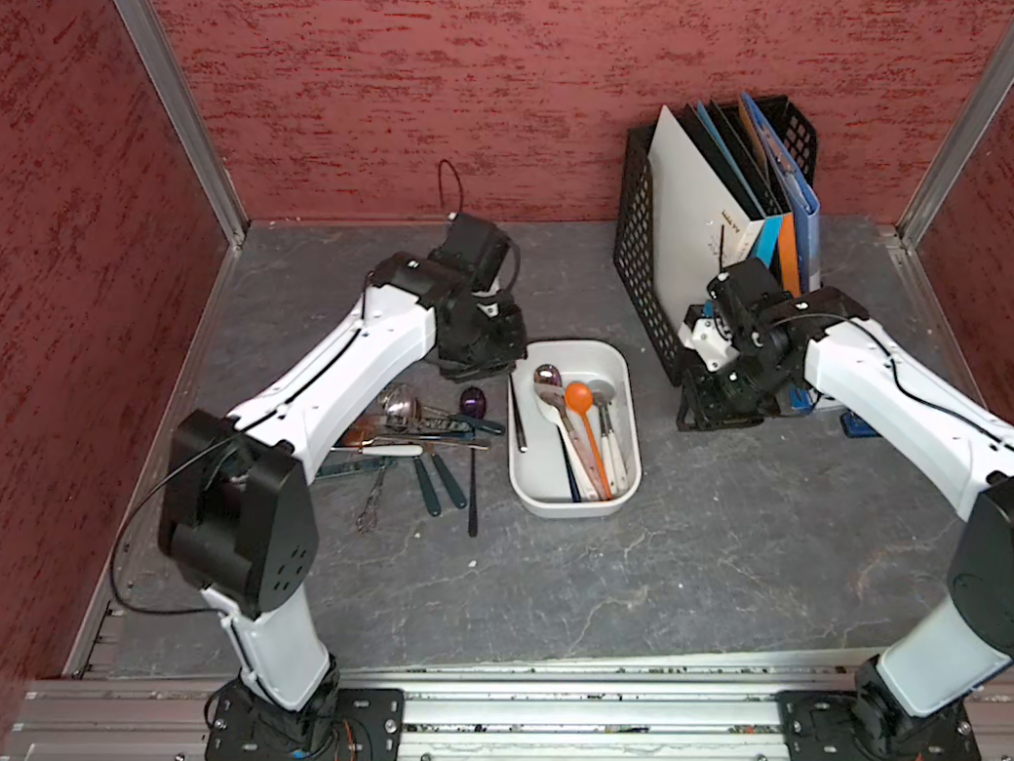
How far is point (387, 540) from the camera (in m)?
0.883
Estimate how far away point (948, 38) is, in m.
0.992
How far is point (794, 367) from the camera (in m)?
0.628
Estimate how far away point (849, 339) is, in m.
0.586
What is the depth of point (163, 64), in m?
0.995
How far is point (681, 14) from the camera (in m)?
0.959
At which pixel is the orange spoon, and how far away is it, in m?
(578, 396), 0.996 m
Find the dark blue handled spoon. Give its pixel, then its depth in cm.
(547, 377), 101.4 cm
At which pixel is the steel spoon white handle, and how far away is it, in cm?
(602, 390), 101.0 cm
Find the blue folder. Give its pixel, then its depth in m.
(807, 208), 0.846 m
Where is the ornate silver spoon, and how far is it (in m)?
(367, 521), 0.897 m
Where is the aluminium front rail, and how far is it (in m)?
(88, 725), 0.767 m
